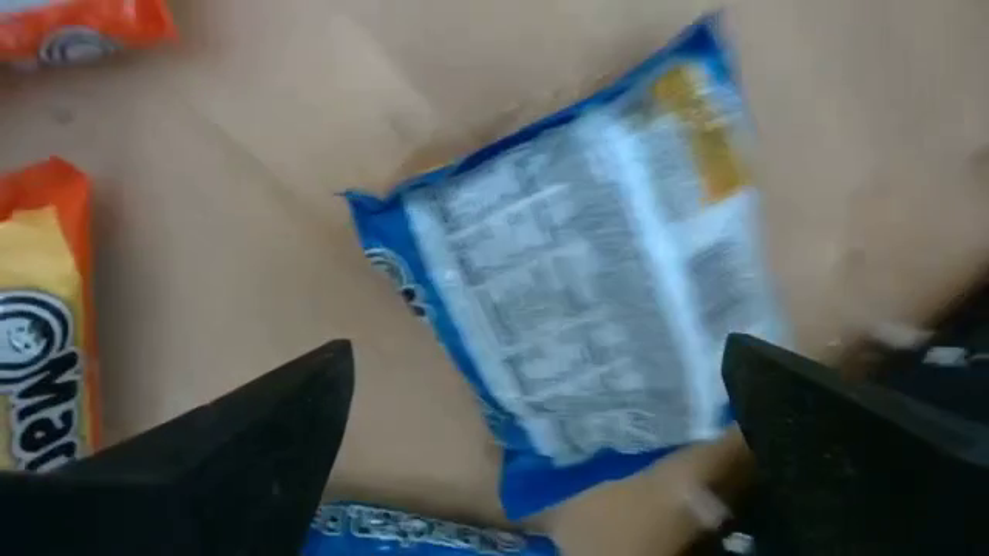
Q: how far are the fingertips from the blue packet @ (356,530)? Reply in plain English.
The blue packet @ (356,530) is 89 millimetres away.
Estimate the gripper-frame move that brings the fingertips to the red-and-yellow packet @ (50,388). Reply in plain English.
That's 109 millimetres to the left, 5 millimetres down and 2 millimetres back.
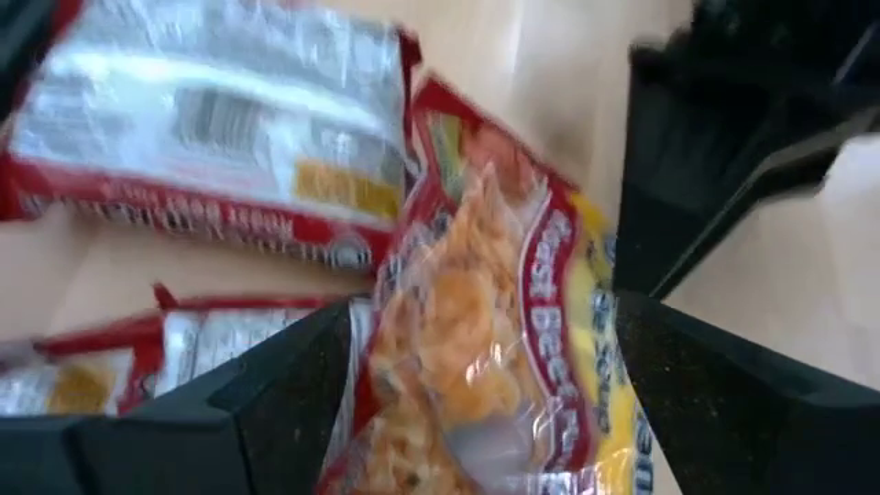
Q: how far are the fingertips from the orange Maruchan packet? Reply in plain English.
The orange Maruchan packet is 26 millimetres away.
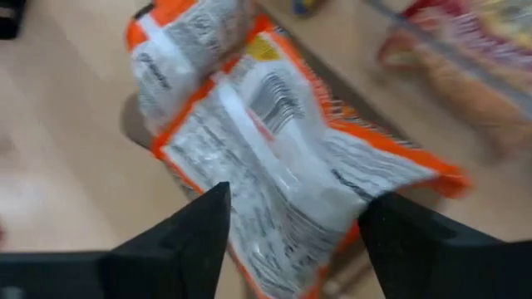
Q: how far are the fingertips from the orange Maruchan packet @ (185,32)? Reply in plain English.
The orange Maruchan packet @ (185,32) is 105 millimetres away.
